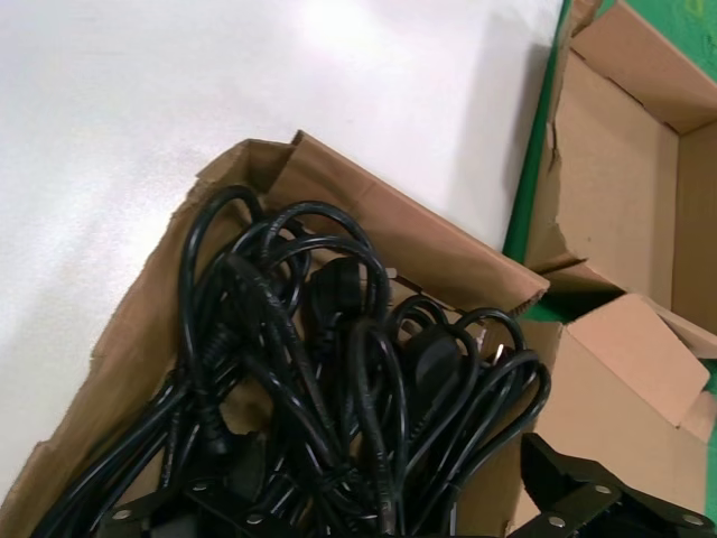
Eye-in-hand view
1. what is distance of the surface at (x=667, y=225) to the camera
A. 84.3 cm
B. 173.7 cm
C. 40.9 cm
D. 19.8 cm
C
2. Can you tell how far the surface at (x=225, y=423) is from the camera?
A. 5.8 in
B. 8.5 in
B
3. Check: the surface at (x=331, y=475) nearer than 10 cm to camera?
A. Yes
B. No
B
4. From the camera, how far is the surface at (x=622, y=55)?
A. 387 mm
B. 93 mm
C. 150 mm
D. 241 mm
A
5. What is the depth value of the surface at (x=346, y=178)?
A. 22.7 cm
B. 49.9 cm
A
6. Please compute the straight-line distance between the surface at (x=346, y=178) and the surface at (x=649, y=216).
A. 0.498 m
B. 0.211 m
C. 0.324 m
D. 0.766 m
C
